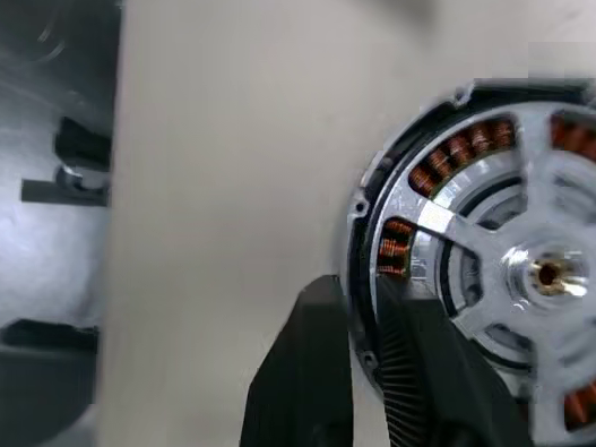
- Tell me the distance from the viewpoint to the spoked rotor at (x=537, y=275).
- 11.1 cm.
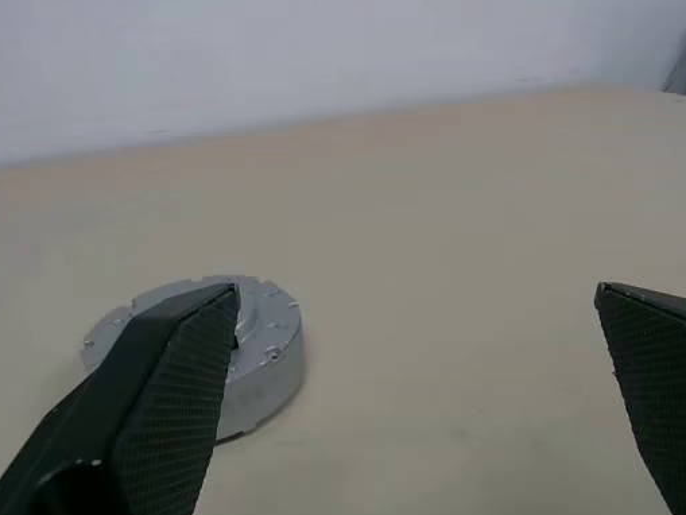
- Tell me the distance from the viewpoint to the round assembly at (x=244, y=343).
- 21.6 cm.
